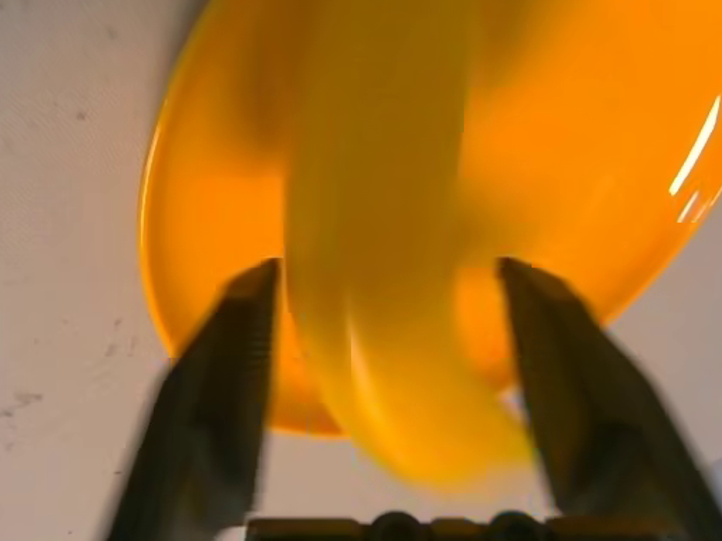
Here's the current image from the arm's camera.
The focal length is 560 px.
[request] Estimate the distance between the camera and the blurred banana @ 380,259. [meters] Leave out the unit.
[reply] 0.11
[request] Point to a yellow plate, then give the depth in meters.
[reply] 633,90, 0.17 m
